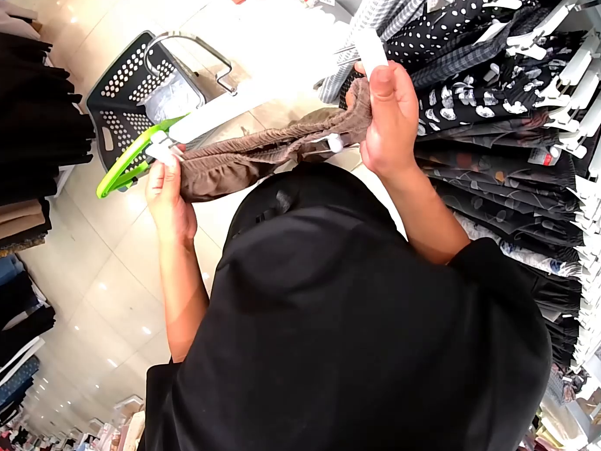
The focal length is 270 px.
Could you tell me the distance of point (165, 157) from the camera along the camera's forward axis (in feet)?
1.003

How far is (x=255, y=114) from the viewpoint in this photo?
1.225 m

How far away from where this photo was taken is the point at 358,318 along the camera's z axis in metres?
0.197

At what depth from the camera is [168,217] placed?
318 millimetres

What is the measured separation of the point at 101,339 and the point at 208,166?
7.230ft

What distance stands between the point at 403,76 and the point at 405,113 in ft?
0.126

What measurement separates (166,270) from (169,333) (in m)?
0.111

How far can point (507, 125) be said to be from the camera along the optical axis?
283 mm

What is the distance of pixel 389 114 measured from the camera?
0.752 feet

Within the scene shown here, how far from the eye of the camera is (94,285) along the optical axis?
1451 millimetres

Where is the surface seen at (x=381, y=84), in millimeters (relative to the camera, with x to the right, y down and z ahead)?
(77, -129, 216)

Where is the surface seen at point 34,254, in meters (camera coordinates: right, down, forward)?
(-2.156, 0.249, 1.362)

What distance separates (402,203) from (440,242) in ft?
0.245

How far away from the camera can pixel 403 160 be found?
257mm

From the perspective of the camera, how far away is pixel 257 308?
0.807 feet

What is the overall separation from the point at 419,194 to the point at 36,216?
1.588 meters

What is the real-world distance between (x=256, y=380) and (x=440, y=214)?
0.910 ft

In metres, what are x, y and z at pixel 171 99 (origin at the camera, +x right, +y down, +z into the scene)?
(-0.606, -0.603, 1.068)
